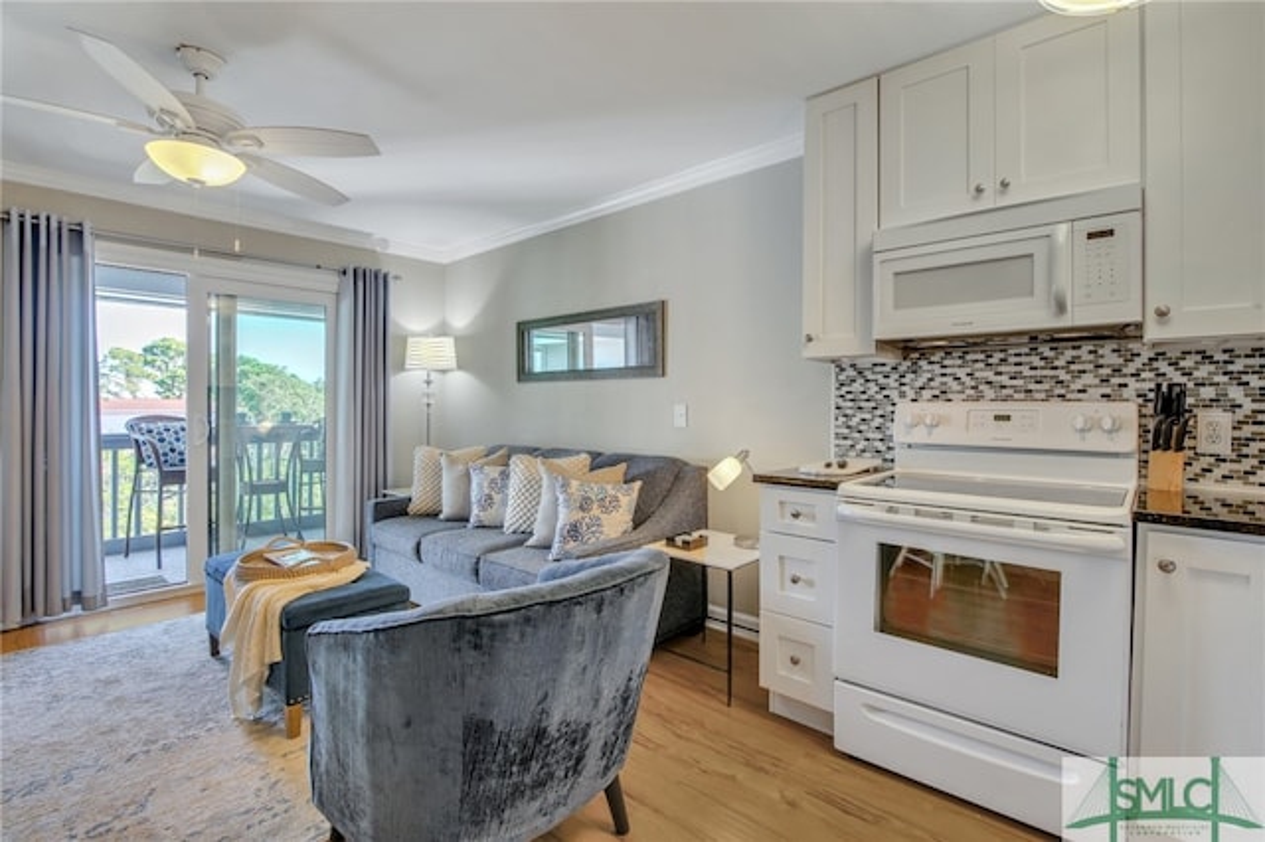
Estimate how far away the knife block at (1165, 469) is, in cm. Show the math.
Edge pixels: (1166, 450), (1166, 492)
Actual size ≈ 12.7 cm
Apparent size = 492 − 450 = 42 px
Focal length ≈ 600 px
Distance = focal length × actual size ÷ apparent size = 600 × 12.7 ÷ 42 = 181.4 cm
